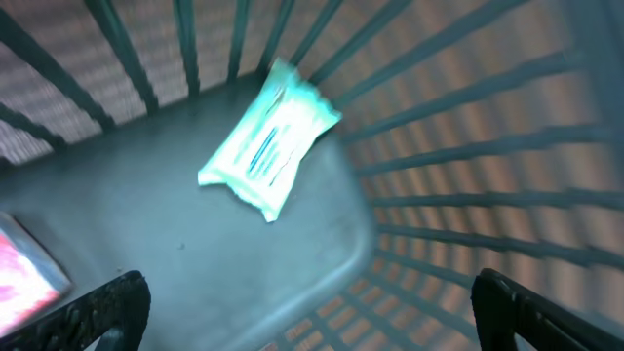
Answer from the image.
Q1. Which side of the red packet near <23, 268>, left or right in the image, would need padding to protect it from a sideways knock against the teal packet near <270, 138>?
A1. right

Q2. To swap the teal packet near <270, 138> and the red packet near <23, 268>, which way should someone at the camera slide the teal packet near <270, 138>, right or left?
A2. left

